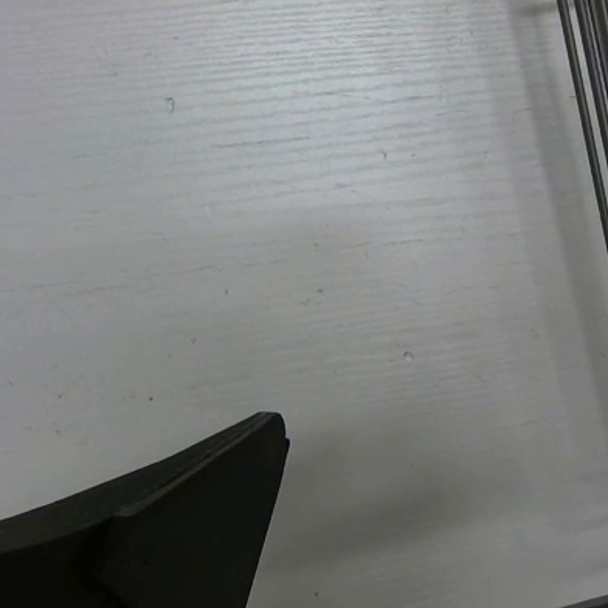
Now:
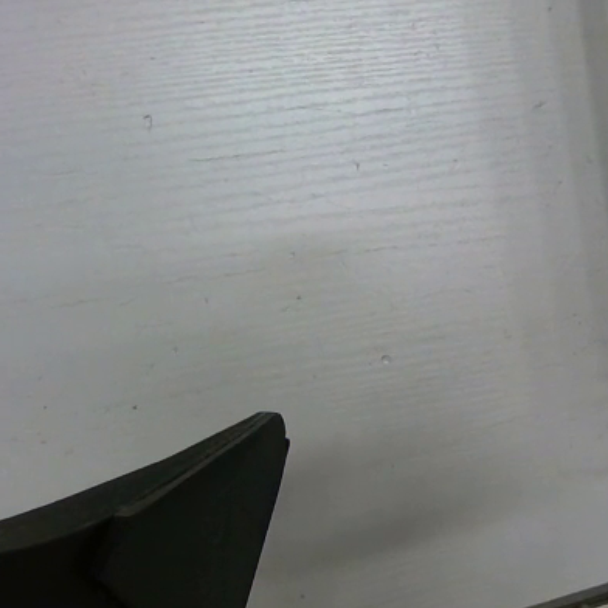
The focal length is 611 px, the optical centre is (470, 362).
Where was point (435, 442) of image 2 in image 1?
[455, 442]
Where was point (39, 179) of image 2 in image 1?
[58, 161]
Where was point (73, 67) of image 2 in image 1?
[95, 46]
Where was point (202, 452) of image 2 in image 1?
on the gripper
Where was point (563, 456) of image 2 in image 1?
[586, 460]
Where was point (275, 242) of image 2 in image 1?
[298, 232]
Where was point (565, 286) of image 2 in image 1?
[594, 285]
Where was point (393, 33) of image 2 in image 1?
[425, 17]
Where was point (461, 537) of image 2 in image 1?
[479, 539]
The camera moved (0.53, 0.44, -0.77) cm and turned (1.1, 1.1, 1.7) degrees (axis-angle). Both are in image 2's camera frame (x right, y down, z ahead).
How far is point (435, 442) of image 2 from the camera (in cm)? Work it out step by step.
Same point in image 1: (455, 442)
Lens distortion: small
Corrected for the turn = (455, 442) rotated by (-1.1, -1.1, -1.7) degrees = (446, 455)
Shift in y = 455 − 442 = 13 px
Pixels from centre = 455 − 362 = 93 px
Depth = (focal length × move down − pixels from centre × move ahead) ÷ shift = (611 × 0.44 − 93 × (-0.77)) ÷ 13 = (268.84 − (-71.61)) ÷ 13 = 340.45 ÷ 13 = 26.2 cm
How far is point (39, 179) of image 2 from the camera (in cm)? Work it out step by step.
Same point in image 1: (58, 161)
Lens distortion: too large to triangulate
Depth by eye ≈ 21.3 cm
